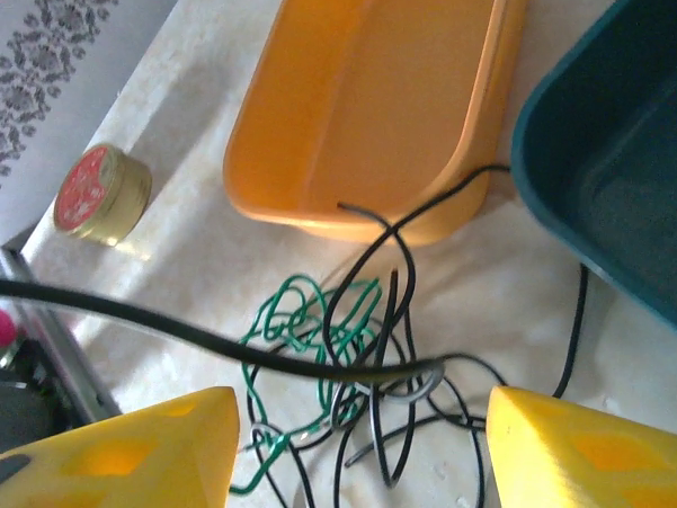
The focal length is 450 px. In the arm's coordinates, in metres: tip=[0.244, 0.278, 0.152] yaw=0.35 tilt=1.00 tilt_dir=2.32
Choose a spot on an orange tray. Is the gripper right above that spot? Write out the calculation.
Orange tray: pixel (373, 80)
Spot straight below the gripper: (519, 429)
Gap right in the image: about -0.065 m
Gap up in the image: about 0.237 m
Image right, in the arm's axes = (cos(yaw), sin(yaw)) = (cos(0.35), sin(0.35)) = (0.939, 0.343)
Image up, in the arm's axes = (-sin(yaw), cos(yaw)) = (-0.343, 0.939)
Move = gap right * image right + gap up * image up = -0.065 * (0.939, 0.343) + 0.237 * (-0.343, 0.939) = (-0.142, 0.200) m
Goal = tip + move = (0.244, 0.278) + (-0.142, 0.200) = (0.102, 0.478) m
Length of the move = sqrt((-0.142)^2 + 0.200^2) = 0.245 m
Lined up (within 0.02 m)? 0.245 >= 0.02, so no
